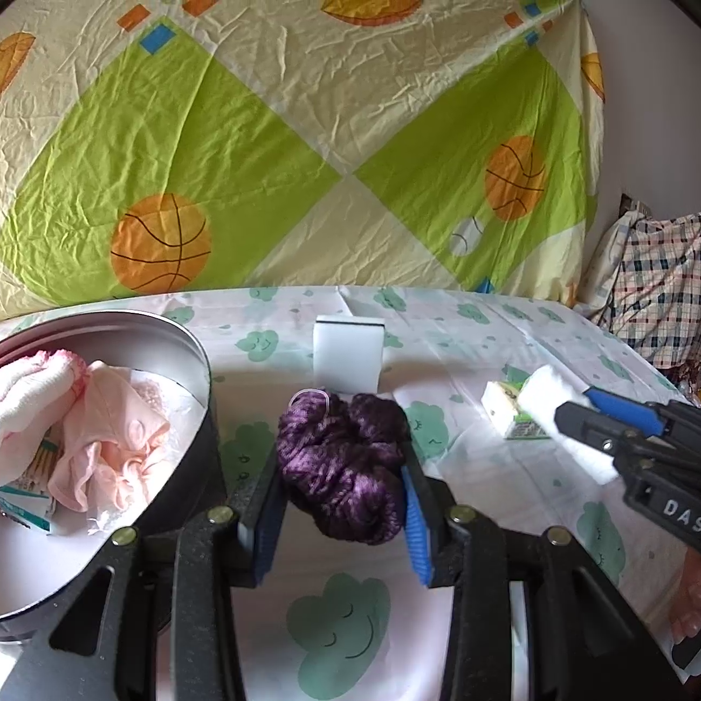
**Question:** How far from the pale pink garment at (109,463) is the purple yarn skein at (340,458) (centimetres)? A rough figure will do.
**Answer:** Just about 11 centimetres.

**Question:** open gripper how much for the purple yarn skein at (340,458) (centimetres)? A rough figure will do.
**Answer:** Close to 4 centimetres.

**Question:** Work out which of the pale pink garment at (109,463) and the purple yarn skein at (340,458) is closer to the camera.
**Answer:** The purple yarn skein is closest.

